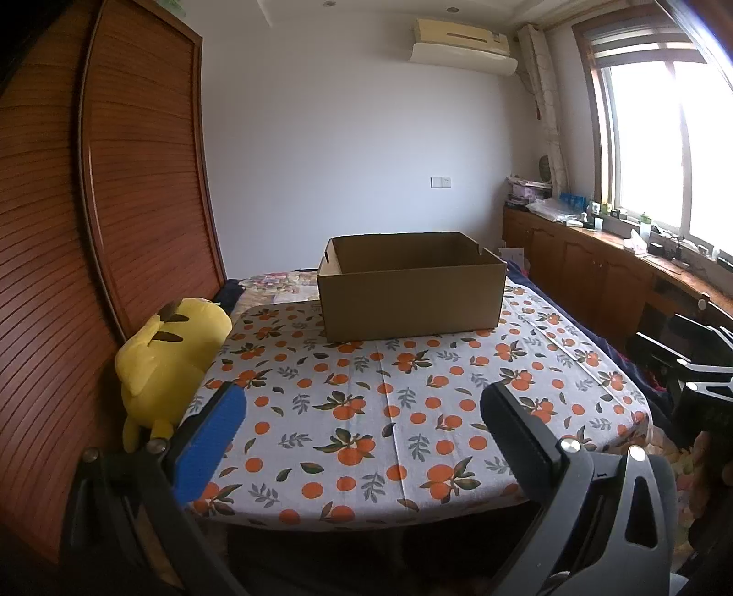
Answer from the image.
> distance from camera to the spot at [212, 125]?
~168.3 cm
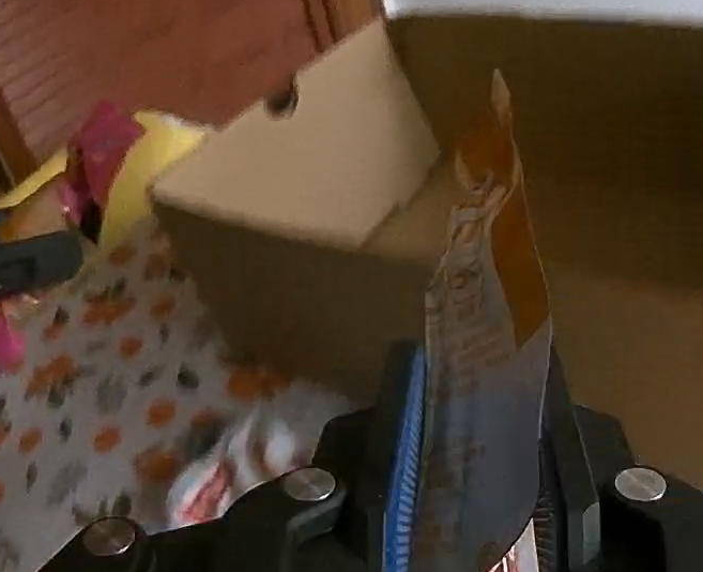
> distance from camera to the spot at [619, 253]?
~37.6 cm
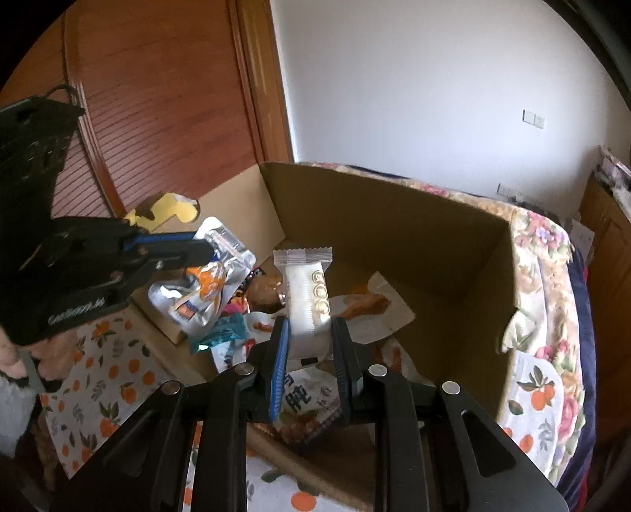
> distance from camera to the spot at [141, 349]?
~24.4 cm
